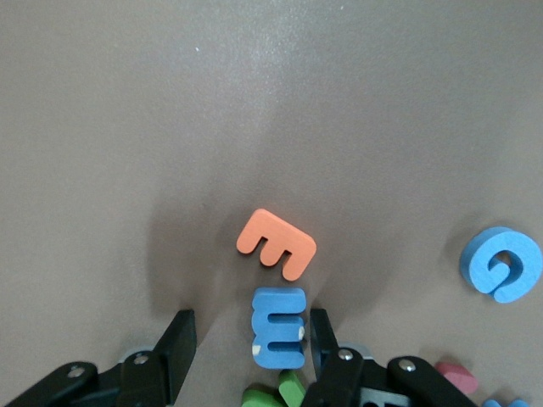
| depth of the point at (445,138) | 14.0 centimetres. |
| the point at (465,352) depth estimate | 15.6 centimetres. |
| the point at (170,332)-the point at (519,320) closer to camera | The point at (170,332). |
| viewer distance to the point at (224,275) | 14.9 centimetres. |
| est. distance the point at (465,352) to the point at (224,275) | 12.1 centimetres. |
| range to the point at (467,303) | 15.2 centimetres. |
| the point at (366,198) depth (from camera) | 14.4 centimetres. |
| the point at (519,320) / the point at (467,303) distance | 2.7 centimetres. |
